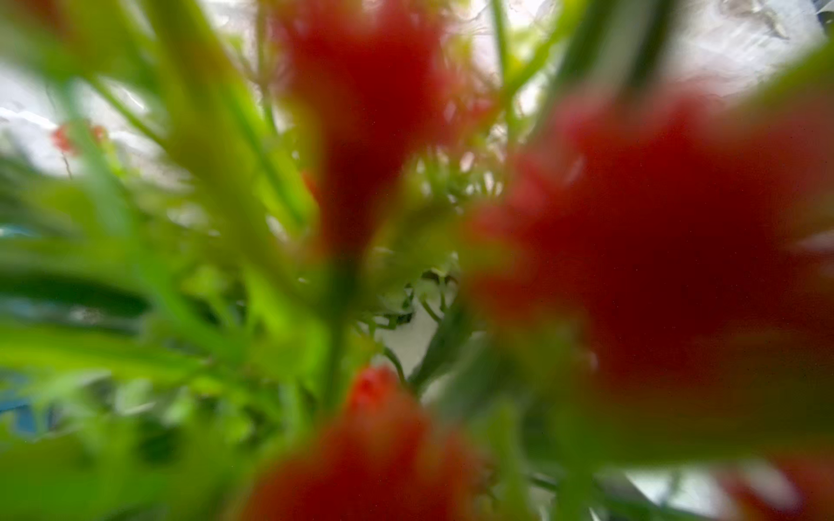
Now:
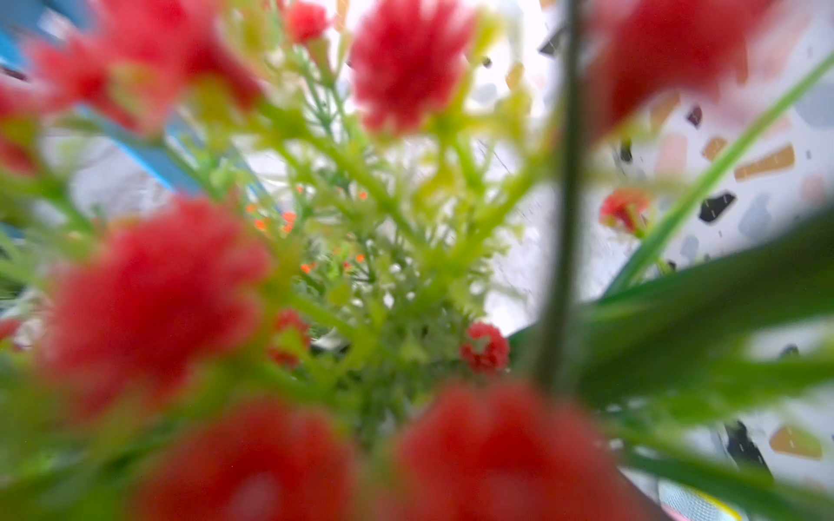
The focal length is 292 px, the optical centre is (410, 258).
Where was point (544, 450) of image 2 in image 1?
moved
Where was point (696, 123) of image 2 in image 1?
out of view
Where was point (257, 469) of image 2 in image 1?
moved
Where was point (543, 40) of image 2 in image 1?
out of view
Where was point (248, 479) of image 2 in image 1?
moved
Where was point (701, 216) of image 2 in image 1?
out of view
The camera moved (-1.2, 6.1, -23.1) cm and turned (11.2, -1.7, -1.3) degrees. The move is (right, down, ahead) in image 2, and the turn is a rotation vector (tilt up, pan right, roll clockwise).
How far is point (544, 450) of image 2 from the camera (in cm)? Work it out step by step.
Same point in image 1: it moved, so can't triangulate
Depth: about 5.4 cm
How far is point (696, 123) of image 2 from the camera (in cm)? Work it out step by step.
Same point in image 1: out of view, so can't triangulate
Depth: about 36.3 cm
